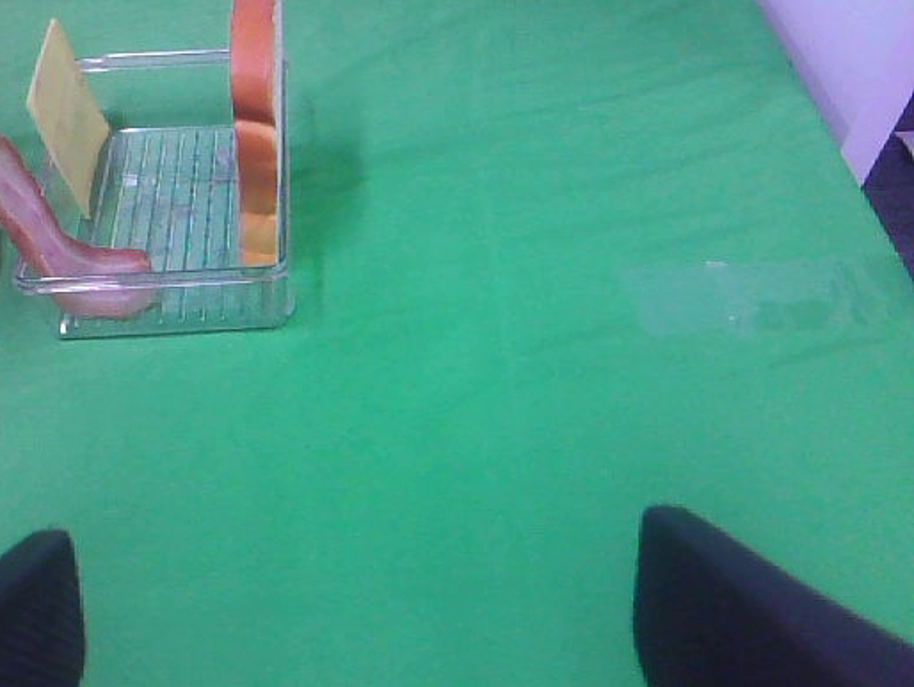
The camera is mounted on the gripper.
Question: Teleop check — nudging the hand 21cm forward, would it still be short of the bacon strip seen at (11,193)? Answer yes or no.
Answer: Yes

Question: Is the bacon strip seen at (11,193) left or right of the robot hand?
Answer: Left

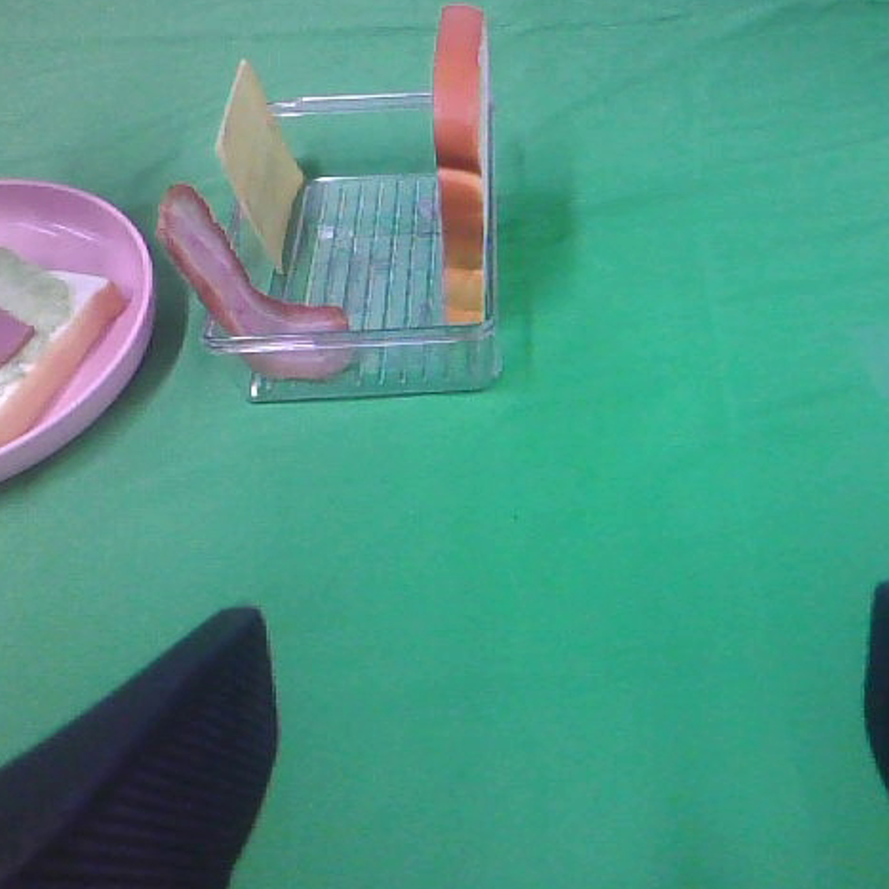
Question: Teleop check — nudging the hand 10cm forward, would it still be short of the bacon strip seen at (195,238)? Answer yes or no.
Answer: Yes

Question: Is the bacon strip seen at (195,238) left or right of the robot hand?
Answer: Left

